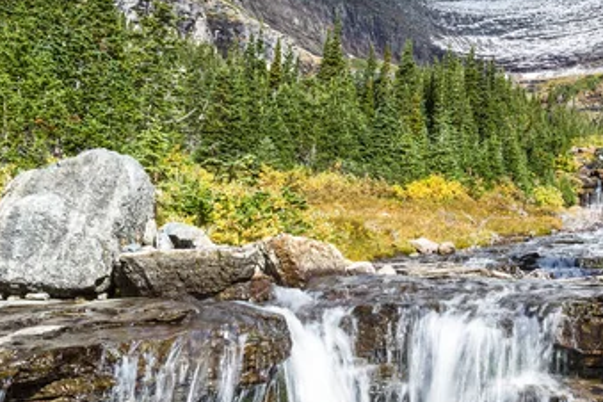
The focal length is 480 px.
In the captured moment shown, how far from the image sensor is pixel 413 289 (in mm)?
12243

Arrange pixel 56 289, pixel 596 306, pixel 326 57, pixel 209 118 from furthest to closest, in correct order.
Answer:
pixel 326 57
pixel 209 118
pixel 56 289
pixel 596 306

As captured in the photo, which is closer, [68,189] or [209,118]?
[68,189]

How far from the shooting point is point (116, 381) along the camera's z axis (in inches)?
271

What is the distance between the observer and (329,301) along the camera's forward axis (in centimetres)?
1106

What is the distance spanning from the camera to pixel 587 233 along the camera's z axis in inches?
1253

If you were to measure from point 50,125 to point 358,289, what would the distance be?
1696 centimetres

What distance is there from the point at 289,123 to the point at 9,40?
935 inches

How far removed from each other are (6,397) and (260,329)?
3.79 meters

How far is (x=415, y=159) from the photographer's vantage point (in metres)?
43.2

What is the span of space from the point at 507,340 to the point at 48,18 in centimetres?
3495

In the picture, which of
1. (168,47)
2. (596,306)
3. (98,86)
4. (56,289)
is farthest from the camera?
(168,47)

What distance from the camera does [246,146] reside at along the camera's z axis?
38977 millimetres

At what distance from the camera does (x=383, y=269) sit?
1605cm

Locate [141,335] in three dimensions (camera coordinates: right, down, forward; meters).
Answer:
(-2.48, 2.14, 7.69)

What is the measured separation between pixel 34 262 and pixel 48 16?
93.4 feet

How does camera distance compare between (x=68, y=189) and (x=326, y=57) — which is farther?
(x=326, y=57)

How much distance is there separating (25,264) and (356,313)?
6.97 m

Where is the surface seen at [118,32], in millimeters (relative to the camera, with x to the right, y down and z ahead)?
(-12315, -11375, 35744)

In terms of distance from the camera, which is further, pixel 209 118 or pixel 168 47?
pixel 209 118

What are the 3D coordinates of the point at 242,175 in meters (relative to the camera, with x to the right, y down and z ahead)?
(-3.37, -1.46, 29.64)

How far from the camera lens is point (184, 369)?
7.36 m

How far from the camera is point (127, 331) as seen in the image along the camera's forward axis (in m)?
7.86
